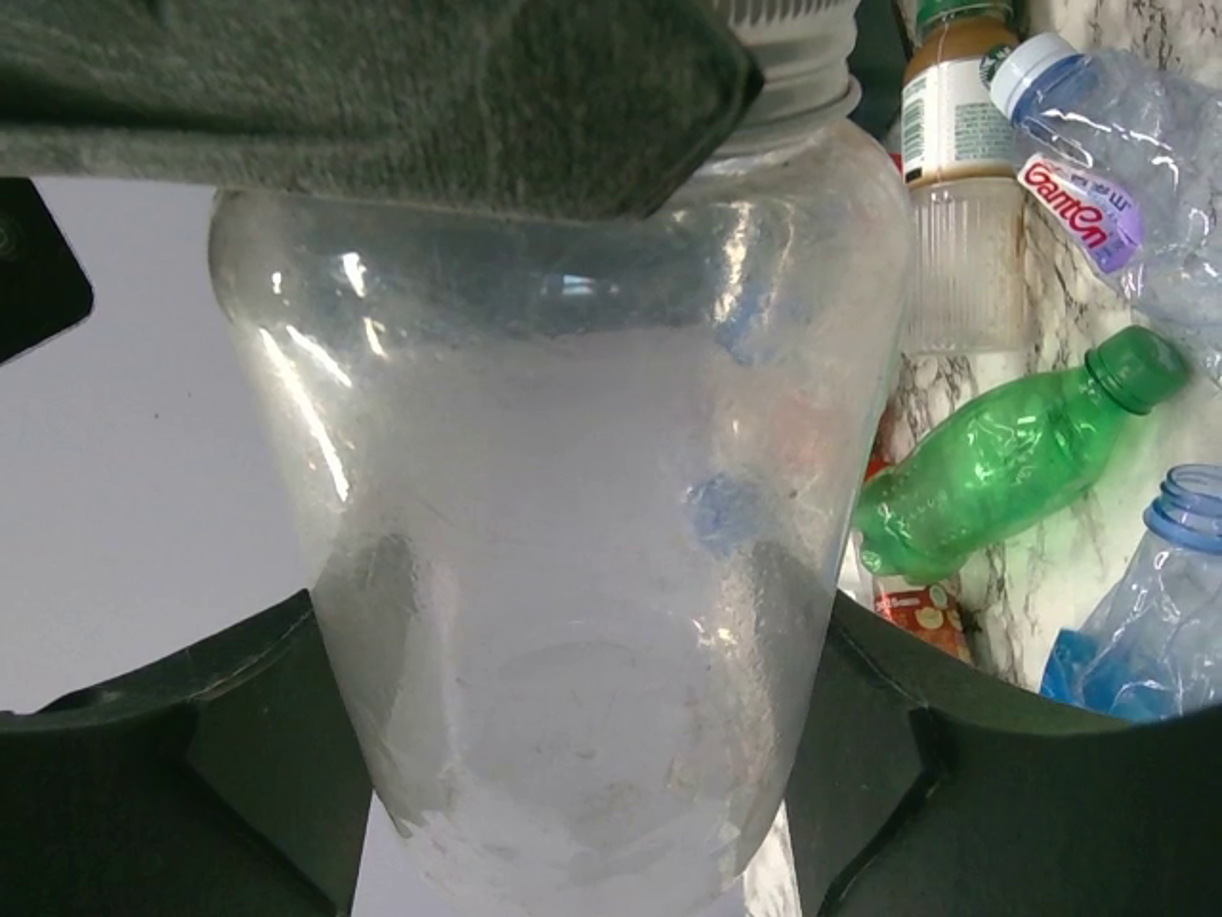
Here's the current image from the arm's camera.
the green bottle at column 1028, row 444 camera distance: 30.1 cm
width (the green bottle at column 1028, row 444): 5.8 cm
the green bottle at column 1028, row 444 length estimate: 15.6 cm
